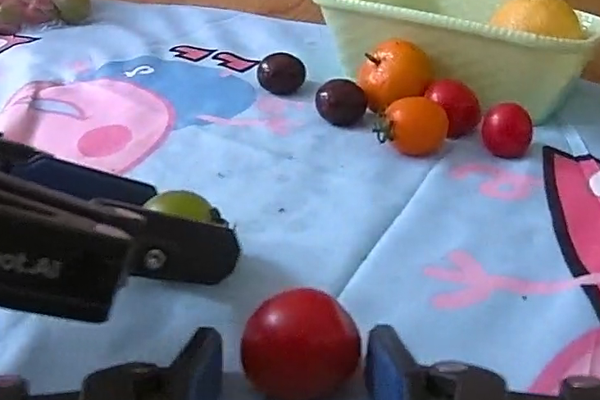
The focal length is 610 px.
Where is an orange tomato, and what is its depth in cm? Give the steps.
Pixel: (412, 124)
Endpoints: (384, 111), (445, 140)
Size in the image = sqrt((445 - 384)^2 + (140 - 111)^2) = 68 px
Physical size: about 3.1 cm
Distance from the camera = focal length * physical size / size in the image = 610 * 3.1 / 68 = 27.8 cm
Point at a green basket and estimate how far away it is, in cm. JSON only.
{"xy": [517, 72], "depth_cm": 29.9}
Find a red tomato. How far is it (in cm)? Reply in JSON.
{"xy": [298, 343], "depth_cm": 12.7}
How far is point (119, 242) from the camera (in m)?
0.126
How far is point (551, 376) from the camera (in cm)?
15.8
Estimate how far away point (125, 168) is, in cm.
26.8
